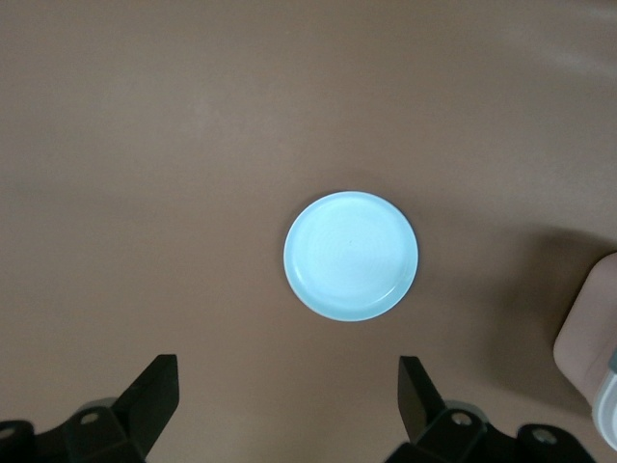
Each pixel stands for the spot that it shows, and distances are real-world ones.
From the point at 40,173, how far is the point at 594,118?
77.9 cm

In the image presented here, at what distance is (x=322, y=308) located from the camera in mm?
546

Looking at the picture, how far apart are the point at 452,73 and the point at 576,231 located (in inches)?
10.88

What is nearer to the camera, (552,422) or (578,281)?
(578,281)

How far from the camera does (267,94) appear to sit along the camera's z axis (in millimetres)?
508

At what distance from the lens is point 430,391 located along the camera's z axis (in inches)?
4.79

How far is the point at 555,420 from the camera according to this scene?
22.27 inches

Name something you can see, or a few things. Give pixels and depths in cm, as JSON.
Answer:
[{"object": "blue plate", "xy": [352, 257], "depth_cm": 53.5}]

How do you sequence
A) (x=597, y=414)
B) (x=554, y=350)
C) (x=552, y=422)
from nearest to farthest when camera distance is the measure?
(x=597, y=414)
(x=554, y=350)
(x=552, y=422)

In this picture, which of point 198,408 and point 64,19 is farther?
point 198,408

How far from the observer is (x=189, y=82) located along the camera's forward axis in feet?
1.679

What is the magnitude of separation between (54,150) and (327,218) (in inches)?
16.18

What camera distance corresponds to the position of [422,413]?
117mm

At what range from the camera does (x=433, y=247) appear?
0.530 meters

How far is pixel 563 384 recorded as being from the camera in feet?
1.819

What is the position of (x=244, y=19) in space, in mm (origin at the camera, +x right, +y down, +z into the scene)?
(-89, -287, 493)

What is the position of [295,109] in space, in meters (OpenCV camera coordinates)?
(-0.022, -0.172, 0.509)

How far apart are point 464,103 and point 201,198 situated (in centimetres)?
38.5
